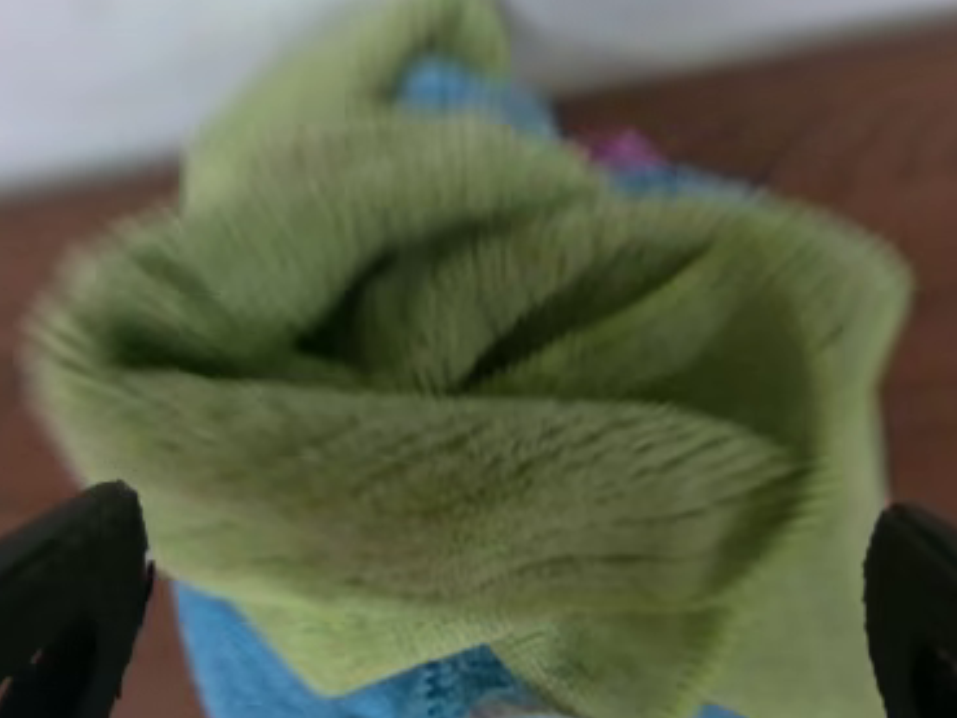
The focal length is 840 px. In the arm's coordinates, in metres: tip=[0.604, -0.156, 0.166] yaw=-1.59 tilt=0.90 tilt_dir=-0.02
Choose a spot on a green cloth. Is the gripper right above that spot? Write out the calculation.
Green cloth: at (359, 454)
Going straight down, the gripper lands at: (502, 605)
Error right in the image: about -0.023 m
Error up in the image: about 0.022 m
Image right, in the arm's axes = (cos(yaw), sin(yaw)) = (cos(-1.59), sin(-1.59)) = (-0.019, -1.000)
Image up, in the arm's axes = (-sin(yaw), cos(yaw)) = (1.000, -0.019)
Move = error right * image right + error up * image up = -0.023 * (-0.019, -1.000) + 0.022 * (1.000, -0.019) = (0.022, 0.023) m
New position = tip + move = (0.604, -0.156) + (0.022, 0.023) = (0.626, -0.133) m
Distance to move = sqrt(0.022^2 + 0.023^2) = 0.032 m
Lined up (within 0.02 m)? 0.032 >= 0.02, so no
